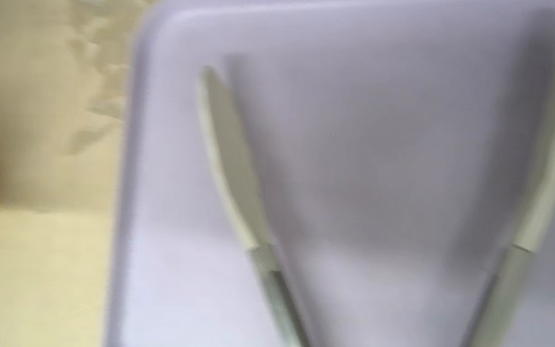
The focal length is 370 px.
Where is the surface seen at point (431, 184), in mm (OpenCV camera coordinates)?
(75, 6, 190)

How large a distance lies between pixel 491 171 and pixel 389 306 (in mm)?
77

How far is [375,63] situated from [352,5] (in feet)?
0.11

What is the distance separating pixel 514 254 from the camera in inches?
7.02

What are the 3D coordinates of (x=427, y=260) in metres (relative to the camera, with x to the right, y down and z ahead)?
(0.072, 0.040, 0.185)

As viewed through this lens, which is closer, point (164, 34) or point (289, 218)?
point (289, 218)

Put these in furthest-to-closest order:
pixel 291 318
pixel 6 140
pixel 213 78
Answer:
pixel 6 140 → pixel 213 78 → pixel 291 318

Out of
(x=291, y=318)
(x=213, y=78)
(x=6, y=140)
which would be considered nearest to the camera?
(x=291, y=318)

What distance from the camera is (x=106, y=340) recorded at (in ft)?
0.66

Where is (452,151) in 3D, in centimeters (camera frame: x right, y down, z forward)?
(8.4, -0.9, 19.1)

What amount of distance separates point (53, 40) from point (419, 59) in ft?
0.75

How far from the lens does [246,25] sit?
0.725 feet

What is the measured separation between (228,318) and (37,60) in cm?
20.7

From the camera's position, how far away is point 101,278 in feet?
0.70

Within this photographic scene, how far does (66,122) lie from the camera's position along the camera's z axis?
0.23 m

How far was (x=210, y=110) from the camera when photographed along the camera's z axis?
0.21 m

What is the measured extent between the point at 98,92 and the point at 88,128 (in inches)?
0.89

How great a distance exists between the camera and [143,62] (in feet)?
0.75

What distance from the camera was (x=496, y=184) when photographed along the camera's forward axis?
184 mm

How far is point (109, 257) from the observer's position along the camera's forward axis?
0.685 ft

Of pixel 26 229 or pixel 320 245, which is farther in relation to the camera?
pixel 26 229

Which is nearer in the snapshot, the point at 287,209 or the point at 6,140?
the point at 287,209

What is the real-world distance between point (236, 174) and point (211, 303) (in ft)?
0.23
